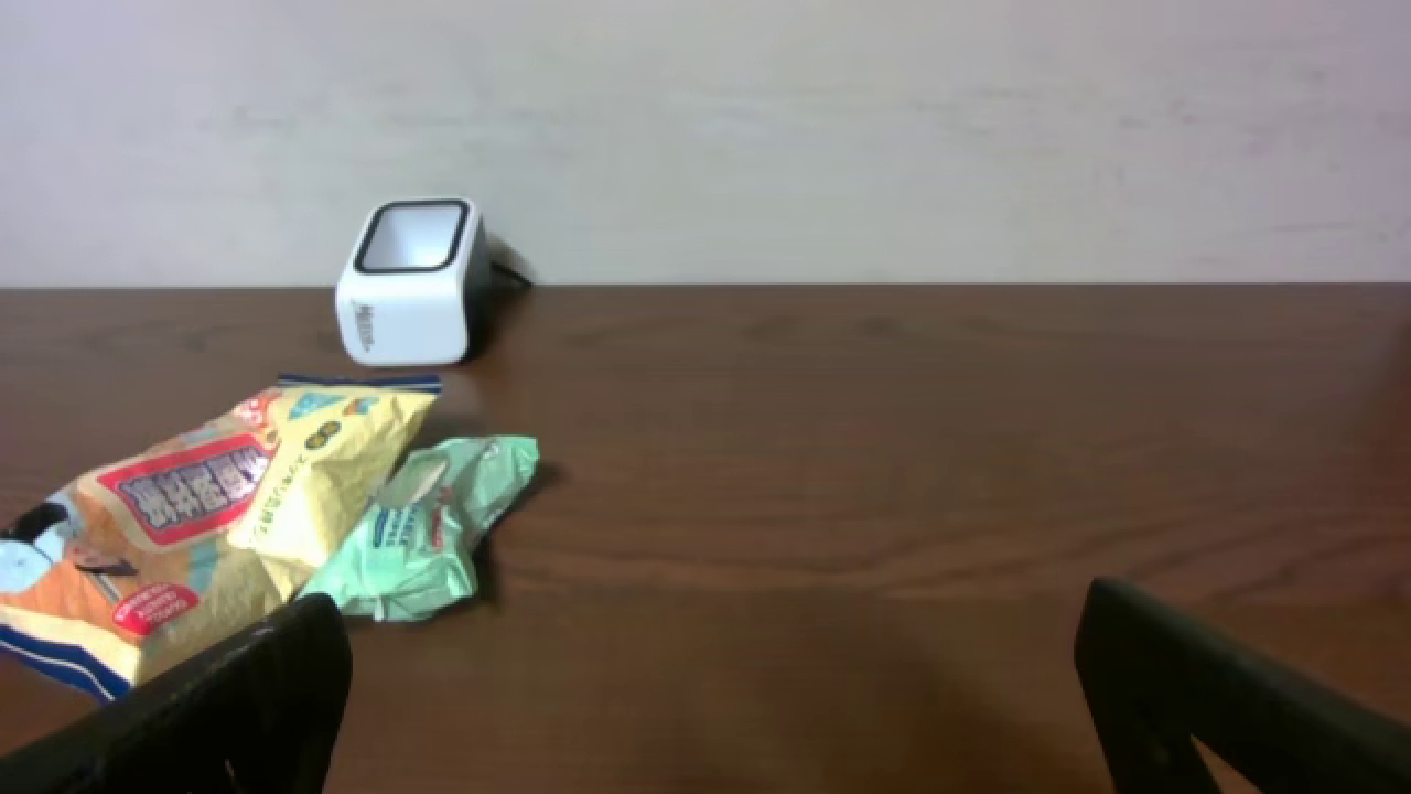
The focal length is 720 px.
<question>If you measured the teal packet with a tape, what would you get along its longest side, in millimetres?</question>
<answer>103 mm</answer>
<question>From the camera, how far is the teal packet, in millimetres?</question>
<answer>291 mm</answer>
<question>Can you estimate how far the white barcode scanner located at (413, 285) is from the teal packet located at (400, 570), in millimetres?</question>
<answer>248 mm</answer>
